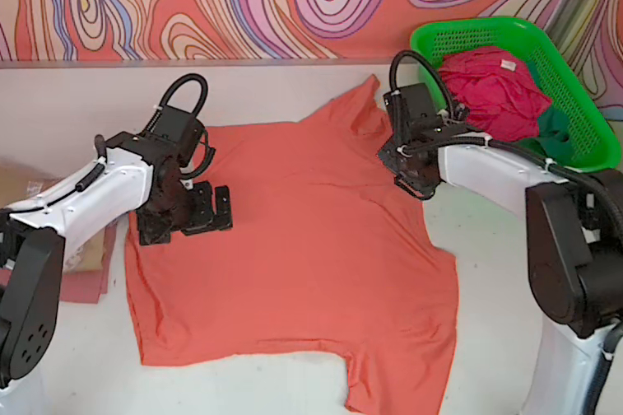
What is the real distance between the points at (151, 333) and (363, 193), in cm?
41.0
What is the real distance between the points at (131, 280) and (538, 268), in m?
0.586
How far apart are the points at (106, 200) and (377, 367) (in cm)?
48.3
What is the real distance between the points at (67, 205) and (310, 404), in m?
0.481
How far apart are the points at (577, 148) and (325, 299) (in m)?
0.540
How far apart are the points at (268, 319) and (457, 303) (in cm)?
29.0
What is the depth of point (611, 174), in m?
0.563
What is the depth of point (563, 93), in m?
1.105
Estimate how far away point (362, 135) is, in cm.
111.7
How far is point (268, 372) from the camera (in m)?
0.850
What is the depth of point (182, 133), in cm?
77.7
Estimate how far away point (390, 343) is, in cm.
86.8
